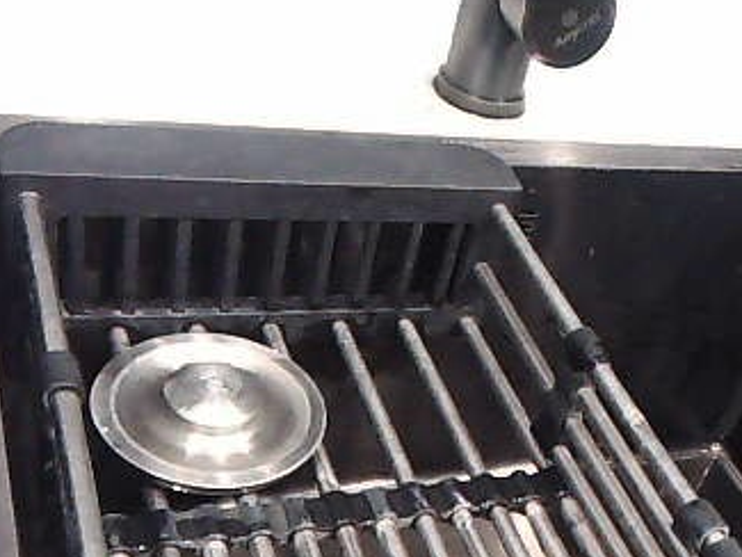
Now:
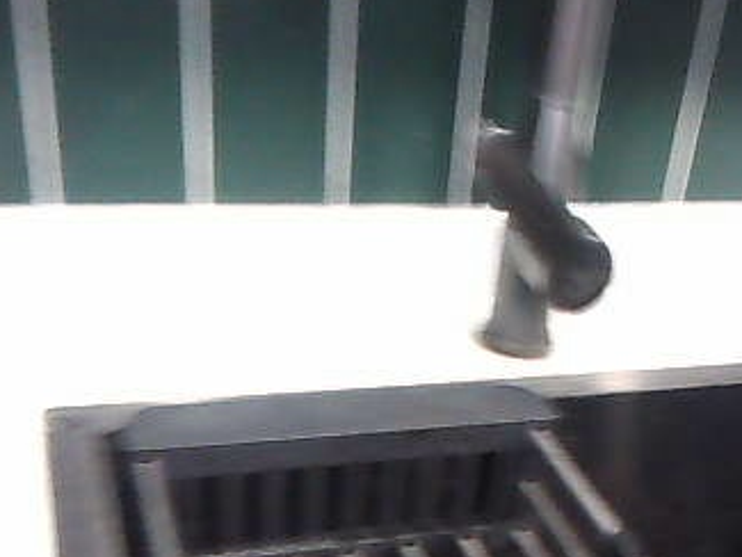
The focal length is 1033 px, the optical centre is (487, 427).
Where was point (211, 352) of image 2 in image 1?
[112, 65]
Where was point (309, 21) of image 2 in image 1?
out of view
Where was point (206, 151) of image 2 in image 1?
out of view
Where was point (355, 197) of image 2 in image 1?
out of view
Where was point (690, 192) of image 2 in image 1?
out of view
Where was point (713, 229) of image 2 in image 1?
out of view
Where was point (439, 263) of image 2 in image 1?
out of view
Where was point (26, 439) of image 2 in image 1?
out of view
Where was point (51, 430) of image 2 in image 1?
out of view
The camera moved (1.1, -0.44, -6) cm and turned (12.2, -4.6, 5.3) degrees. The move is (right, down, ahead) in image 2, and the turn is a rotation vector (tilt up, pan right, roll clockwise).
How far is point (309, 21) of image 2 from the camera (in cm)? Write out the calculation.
Same point in image 1: out of view, so can't triangulate
Depth by eye ≈ 54.8 cm
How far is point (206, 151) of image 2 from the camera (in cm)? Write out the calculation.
Same point in image 1: out of view, so can't triangulate
Depth by eye ≈ 56.3 cm
